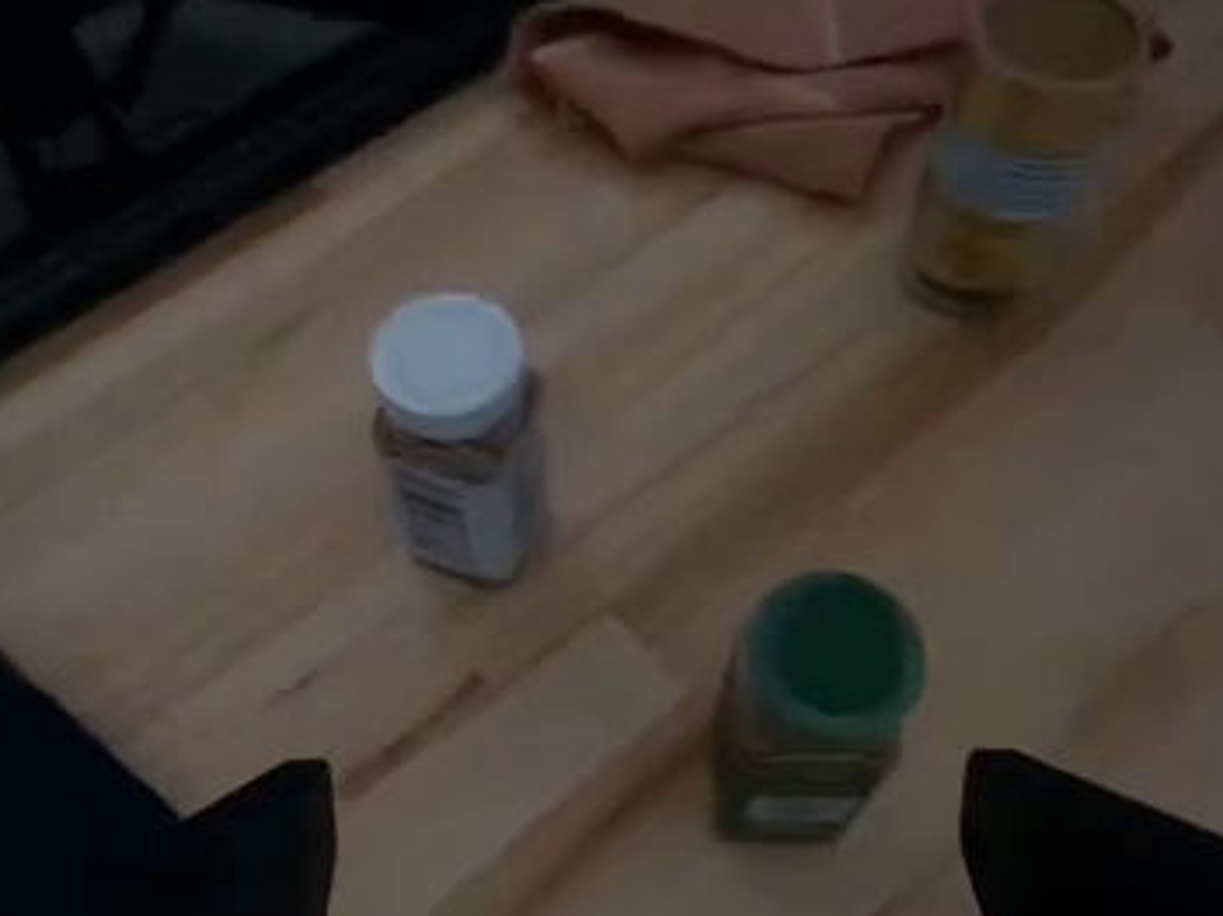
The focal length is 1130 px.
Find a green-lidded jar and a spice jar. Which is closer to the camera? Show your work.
Green-lidded jar: pixel (824, 684), depth ≈ 27.8 cm
Spice jar: pixel (451, 430), depth ≈ 32.6 cm
Comparison: 27.8 < 32.6
Closer: green-lidded jar
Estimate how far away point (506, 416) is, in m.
0.333
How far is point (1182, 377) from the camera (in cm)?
44.5
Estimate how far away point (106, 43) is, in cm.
188.4
